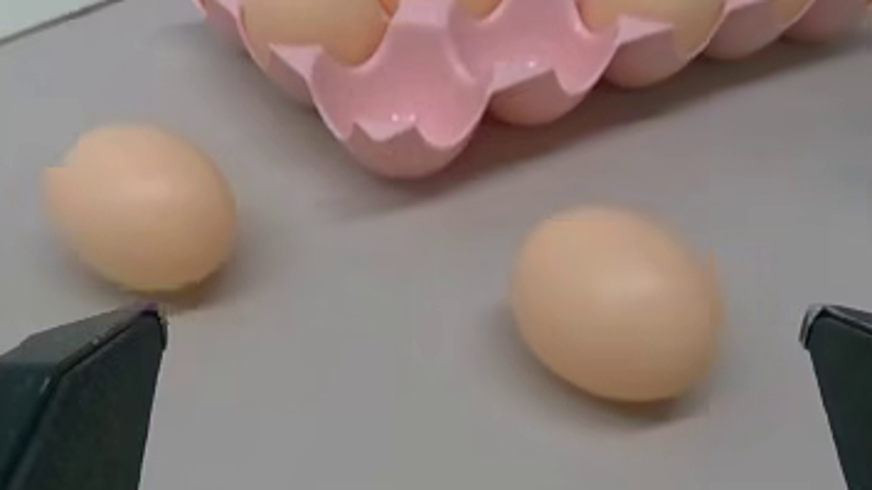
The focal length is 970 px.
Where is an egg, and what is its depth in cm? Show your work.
Pixel: (617, 304)
Edge pixels: (517, 256), (716, 355)
Apparent span = sqrt((716 - 517)**2 + (355 - 256)**2) = 222 px
True span ~ 4.7 cm
Distance = focal length * true span / apparent span = 970 * 4.7 / 222 = 20.5 cm
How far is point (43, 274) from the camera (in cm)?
24.3
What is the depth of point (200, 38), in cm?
34.5
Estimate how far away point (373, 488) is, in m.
0.195
